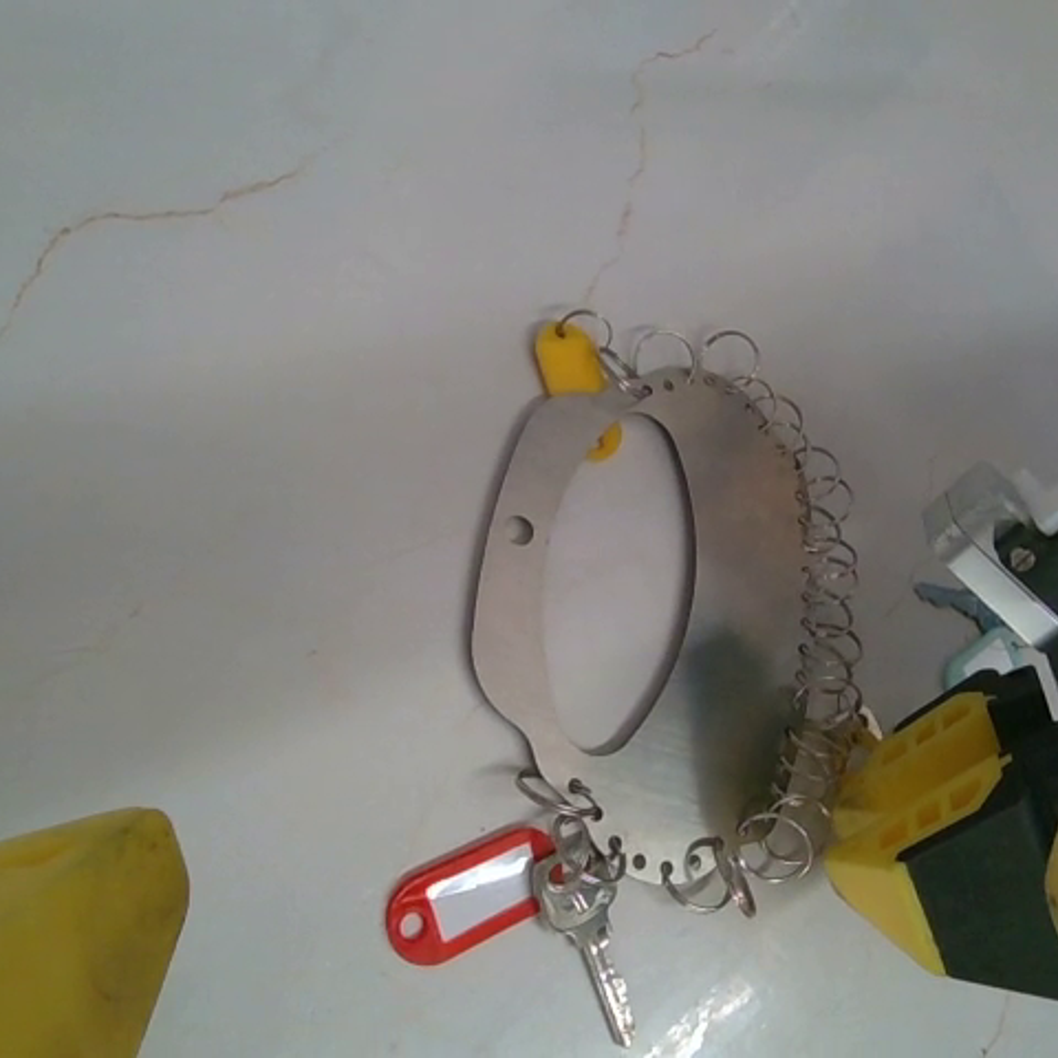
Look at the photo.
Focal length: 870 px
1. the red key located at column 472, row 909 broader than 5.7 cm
no
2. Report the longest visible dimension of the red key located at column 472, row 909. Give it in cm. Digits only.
4.2
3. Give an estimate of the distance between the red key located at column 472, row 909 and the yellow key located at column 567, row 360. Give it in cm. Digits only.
16.7
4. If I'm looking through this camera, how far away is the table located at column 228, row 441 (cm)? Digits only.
22.9
